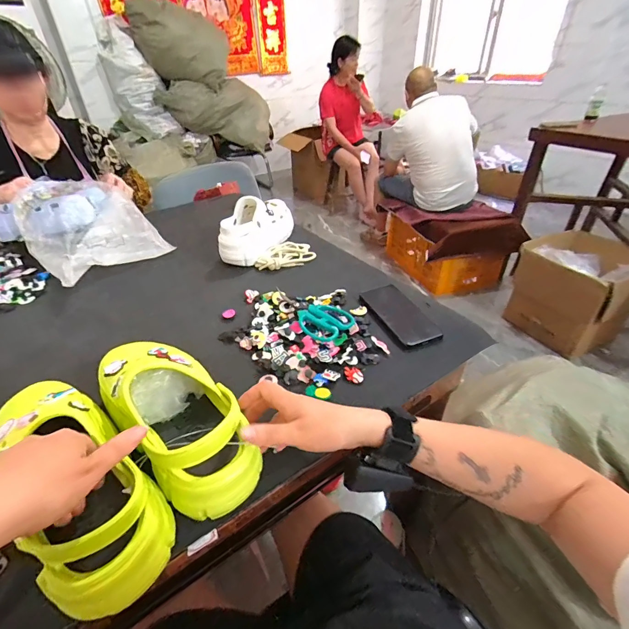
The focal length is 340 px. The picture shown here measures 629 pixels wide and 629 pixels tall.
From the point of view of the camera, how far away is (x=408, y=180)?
2.077 meters

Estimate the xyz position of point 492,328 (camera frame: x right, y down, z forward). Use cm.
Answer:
(93.5, 7.1, 181.0)

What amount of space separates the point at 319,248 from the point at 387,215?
1629 millimetres

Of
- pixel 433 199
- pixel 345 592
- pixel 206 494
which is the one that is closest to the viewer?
pixel 206 494

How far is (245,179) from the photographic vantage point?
1668mm

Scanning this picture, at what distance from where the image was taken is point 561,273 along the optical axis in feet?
4.999

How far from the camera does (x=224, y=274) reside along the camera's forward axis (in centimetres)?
74.7

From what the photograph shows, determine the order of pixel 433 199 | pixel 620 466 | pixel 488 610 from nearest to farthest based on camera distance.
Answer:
1. pixel 620 466
2. pixel 488 610
3. pixel 433 199

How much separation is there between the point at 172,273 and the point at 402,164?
2089mm

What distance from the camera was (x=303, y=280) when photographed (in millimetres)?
722

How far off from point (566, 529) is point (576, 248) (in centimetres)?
197.6

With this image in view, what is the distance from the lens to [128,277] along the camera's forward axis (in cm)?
78.7

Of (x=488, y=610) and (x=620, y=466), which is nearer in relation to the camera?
(x=620, y=466)

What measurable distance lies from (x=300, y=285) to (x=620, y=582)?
58.1 centimetres

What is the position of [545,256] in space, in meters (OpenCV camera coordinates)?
(1.050, -0.264, 1.563)

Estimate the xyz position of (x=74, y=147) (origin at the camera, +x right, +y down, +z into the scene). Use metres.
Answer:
(-0.767, -0.532, 1.097)

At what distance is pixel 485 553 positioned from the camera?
66.1 cm

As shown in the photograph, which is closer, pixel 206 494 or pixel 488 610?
pixel 206 494

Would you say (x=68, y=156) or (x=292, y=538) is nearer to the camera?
(x=292, y=538)

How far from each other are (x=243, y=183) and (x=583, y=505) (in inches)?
66.91

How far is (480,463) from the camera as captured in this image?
0.337m

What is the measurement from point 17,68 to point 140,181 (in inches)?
15.02

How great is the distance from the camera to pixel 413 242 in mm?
2123
